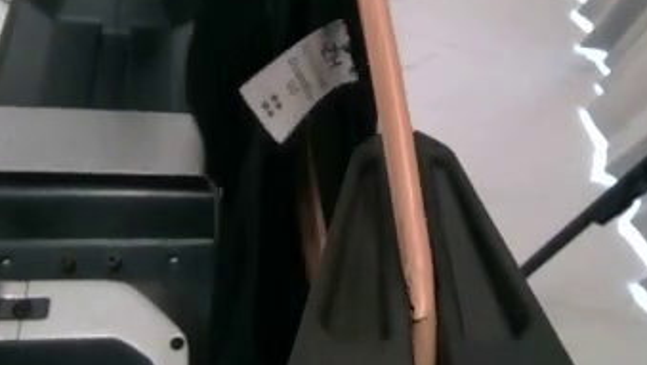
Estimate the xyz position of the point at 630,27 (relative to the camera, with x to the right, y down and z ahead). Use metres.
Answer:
(0.998, -0.503, 1.963)

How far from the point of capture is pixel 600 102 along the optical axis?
6.252ft

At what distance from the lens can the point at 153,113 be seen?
0.420 m

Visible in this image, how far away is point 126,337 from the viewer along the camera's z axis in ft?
1.128

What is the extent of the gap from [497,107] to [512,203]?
333 mm

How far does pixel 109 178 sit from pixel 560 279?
1333 mm

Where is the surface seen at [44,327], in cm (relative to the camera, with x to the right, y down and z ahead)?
(-15.0, 7.8, 34.0)

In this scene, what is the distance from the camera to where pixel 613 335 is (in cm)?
143.4

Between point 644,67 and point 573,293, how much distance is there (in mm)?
745

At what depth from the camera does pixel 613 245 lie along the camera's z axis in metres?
1.597

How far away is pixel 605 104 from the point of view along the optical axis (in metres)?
1.897

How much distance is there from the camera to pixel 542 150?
1729 millimetres

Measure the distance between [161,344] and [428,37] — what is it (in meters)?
1.678

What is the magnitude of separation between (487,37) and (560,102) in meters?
0.309

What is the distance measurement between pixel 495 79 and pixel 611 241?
57.7 cm

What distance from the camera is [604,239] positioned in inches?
62.89

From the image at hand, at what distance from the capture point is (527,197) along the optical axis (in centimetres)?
160.9

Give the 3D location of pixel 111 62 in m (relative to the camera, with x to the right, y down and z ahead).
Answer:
(-0.148, -0.084, 0.436)
